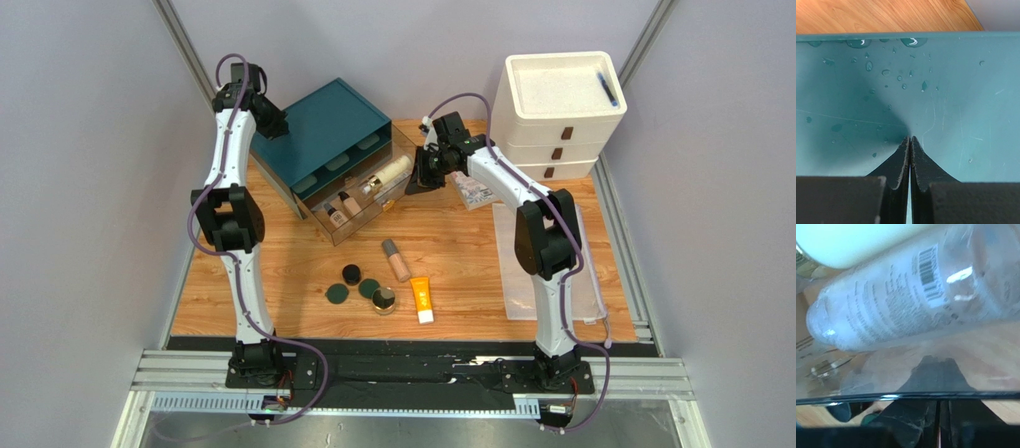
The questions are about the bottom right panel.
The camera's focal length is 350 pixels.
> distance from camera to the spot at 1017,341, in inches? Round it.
9
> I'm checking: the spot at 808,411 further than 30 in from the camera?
No
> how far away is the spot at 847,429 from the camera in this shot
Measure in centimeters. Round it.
4
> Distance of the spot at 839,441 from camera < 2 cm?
No
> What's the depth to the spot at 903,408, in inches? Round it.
4
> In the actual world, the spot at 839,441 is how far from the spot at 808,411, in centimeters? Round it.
48
